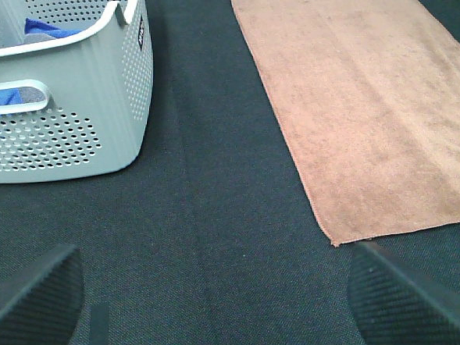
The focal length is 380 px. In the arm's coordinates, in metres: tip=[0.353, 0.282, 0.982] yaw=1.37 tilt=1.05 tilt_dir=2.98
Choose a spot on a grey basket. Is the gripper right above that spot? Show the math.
Grey basket: pixel (52, 116)
Where the gripper would land: below the image
Gap right in the image ≈ -0.172 m
Gap up in the image ≈ 0.238 m
Image right, in the arm's axes = (cos(yaw), sin(yaw)) = (cos(1.37), sin(1.37)) = (0.199, 0.980)
Image up, in the arm's axes = (-sin(yaw), cos(yaw)) = (-0.980, 0.199)
Move = gap right × image right + gap up × image up = -0.172 × (0.199, 0.980) + 0.238 × (-0.980, 0.199) = (-0.267, -0.121) m
New position = tip + move = (0.353, 0.282) + (-0.267, -0.121) = (0.086, 0.161) m
Distance to move = √((-0.267)² + (-0.121)²) = 0.293 m
Lined up (within 0.02 m)? 0.293 ≥ 0.02, so no
